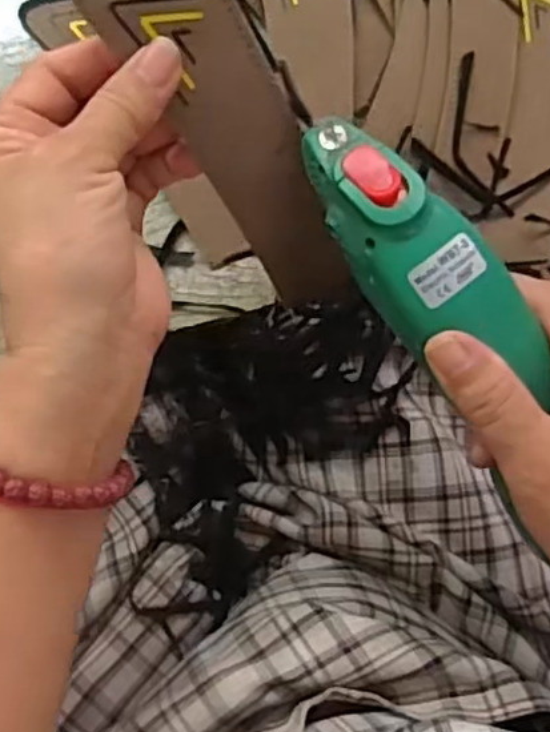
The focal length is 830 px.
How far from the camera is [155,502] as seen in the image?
0.409m

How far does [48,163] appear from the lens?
10.13 inches

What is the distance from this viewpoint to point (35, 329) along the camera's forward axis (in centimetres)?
25.5

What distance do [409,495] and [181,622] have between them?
0.426 feet

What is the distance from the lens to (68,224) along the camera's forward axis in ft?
0.836

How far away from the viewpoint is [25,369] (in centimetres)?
25.7

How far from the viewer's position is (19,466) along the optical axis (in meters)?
0.259

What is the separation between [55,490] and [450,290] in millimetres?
146

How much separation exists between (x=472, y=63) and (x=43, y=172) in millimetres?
232

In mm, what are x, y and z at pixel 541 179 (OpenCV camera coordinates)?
(130, -91, 410)

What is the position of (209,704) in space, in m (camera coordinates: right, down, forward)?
(-0.026, 0.134, 0.323)

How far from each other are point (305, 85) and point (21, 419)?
22.6 cm

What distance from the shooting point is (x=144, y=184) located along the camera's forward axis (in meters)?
0.329

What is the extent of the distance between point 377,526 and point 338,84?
0.214 metres

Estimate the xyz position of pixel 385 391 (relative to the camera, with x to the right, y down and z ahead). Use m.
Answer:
(0.054, 0.013, 0.408)

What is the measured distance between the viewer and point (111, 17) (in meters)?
0.277

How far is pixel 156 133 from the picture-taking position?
31.9 cm
